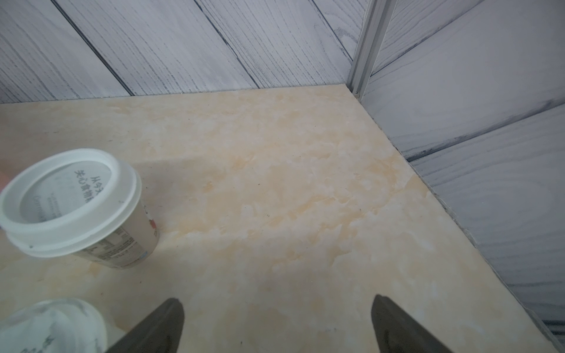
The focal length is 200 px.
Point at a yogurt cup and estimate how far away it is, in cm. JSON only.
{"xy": [81, 211], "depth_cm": 11.7}
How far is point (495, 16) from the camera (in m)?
0.22
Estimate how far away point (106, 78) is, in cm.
32.9
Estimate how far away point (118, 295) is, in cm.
15.7
